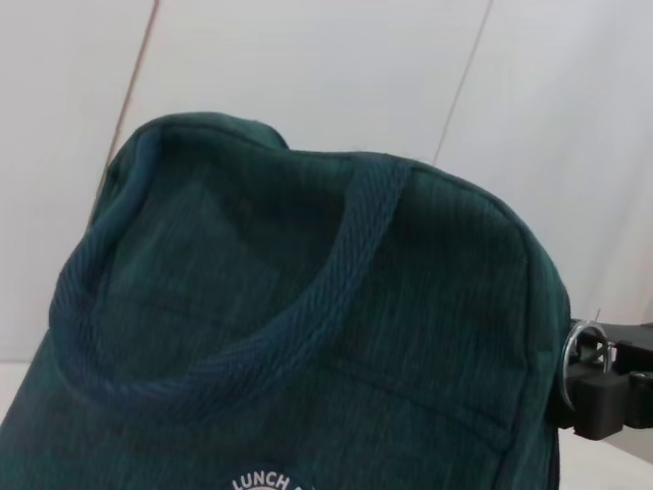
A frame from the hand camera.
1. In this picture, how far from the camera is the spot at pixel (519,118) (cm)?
81.7 cm
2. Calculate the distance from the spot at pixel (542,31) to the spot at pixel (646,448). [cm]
96.4 cm
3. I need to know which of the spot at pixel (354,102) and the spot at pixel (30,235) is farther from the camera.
the spot at pixel (354,102)
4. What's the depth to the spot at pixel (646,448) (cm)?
132.0 cm
